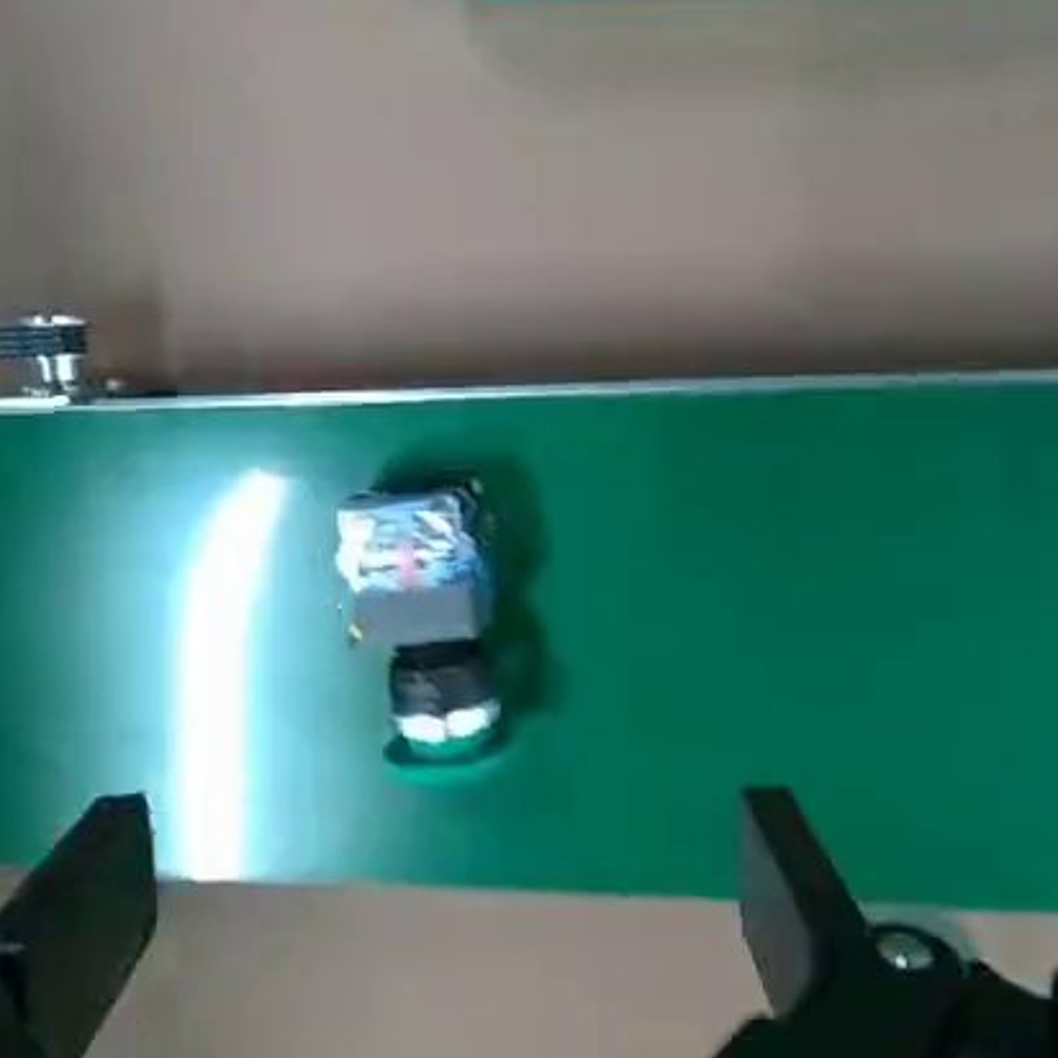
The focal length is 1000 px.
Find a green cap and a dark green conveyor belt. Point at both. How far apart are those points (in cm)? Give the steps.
Green cap: pixel (448, 751), depth ~ 27.8 cm
Dark green conveyor belt: pixel (918, 627), depth ~ 26.7 cm
Difference in the image plane ~ 13.2 cm
Depth difference = 27.8 - 26.7 = 1.1 cm
Distance = sqrt(difference in the image plane**2 + depth difference**2) = sqrt(13.2**2 + 1.1**2) = 13.2 cm
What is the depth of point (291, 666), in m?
0.296
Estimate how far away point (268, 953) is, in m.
0.396
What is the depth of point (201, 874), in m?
0.311
